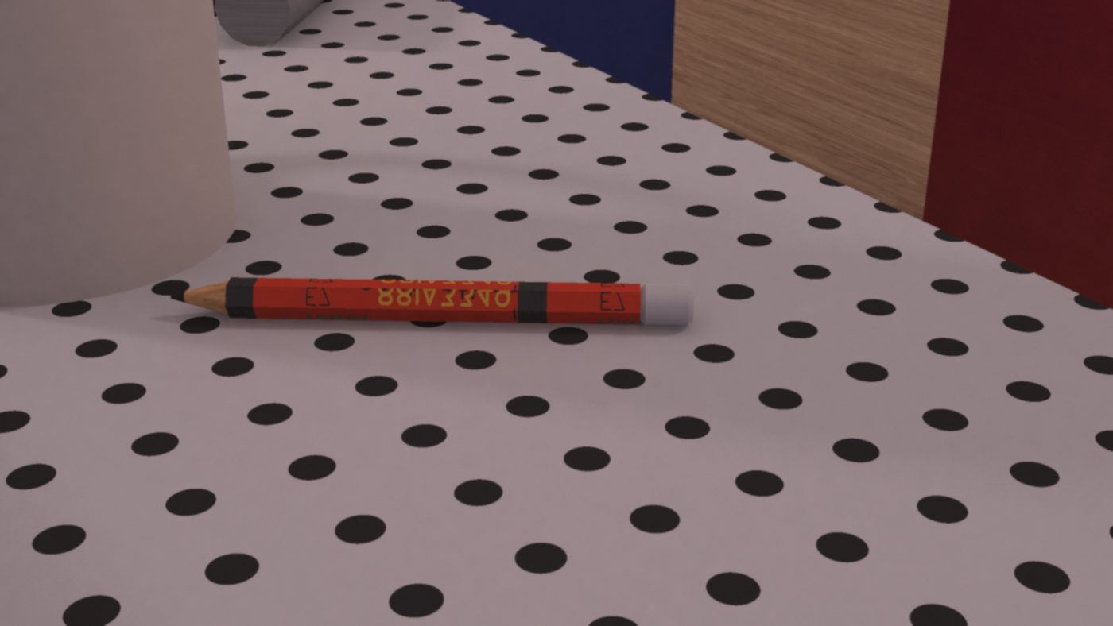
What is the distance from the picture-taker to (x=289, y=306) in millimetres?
290

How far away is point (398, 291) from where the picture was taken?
0.951 ft

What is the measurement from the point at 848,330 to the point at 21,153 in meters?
0.174

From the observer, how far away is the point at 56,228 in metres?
0.295

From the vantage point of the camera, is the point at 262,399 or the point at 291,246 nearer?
the point at 262,399

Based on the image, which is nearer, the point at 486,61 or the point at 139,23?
the point at 139,23

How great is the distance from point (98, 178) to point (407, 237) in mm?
74

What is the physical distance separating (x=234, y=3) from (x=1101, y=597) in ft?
1.202

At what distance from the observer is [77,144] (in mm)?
290

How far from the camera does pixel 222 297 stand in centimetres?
29.1

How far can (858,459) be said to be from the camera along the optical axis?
0.245 m

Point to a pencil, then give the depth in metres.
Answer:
[447,301], 0.290 metres

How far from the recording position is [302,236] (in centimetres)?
33.6

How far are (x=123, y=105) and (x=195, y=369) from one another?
6.0 centimetres

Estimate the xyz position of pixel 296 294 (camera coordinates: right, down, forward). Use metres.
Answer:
(-0.054, -0.004, 0.291)

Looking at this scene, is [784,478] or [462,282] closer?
[784,478]

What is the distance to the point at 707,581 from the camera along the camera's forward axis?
0.214 meters

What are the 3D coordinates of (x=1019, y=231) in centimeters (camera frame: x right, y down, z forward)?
(69.3, -12.2, 209.8)
